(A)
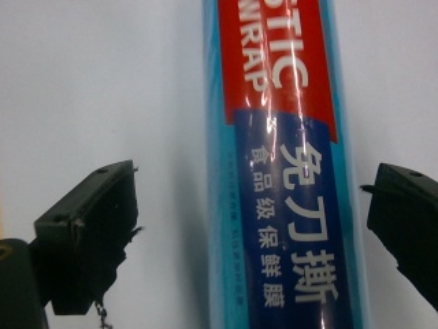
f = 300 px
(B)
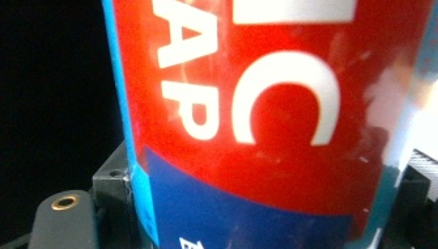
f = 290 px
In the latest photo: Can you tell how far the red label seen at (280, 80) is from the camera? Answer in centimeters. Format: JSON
{"value_cm": 3.7}
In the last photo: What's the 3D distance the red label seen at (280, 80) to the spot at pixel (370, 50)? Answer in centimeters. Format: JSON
{"value_cm": 1.2}
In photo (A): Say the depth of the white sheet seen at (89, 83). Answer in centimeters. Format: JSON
{"value_cm": 15.9}
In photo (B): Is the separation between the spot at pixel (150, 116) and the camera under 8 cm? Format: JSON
{"value": true}
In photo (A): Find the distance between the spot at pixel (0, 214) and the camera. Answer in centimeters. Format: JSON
{"value_cm": 14.3}
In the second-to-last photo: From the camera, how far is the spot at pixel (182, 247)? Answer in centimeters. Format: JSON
{"value_cm": 14.8}
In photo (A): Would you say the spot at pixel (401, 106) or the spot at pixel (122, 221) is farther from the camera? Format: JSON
{"value": "spot at pixel (401, 106)"}
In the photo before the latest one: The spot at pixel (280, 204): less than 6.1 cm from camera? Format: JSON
{"value": false}
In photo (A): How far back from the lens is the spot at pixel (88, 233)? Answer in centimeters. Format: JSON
{"value_cm": 6.9}
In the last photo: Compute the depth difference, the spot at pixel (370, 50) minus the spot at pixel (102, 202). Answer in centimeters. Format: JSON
{"value_cm": -3.7}
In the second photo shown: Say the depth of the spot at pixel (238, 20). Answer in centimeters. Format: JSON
{"value_cm": 3.4}
